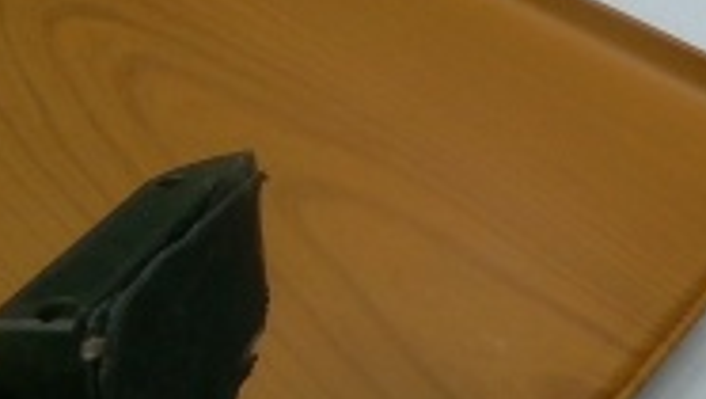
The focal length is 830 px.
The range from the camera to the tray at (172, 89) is 29 centimeters.
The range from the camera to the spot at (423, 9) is 30 centimeters.
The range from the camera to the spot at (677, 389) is 19 centimeters.
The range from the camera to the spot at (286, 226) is 24 centimeters.
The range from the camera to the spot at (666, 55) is 26 centimeters.
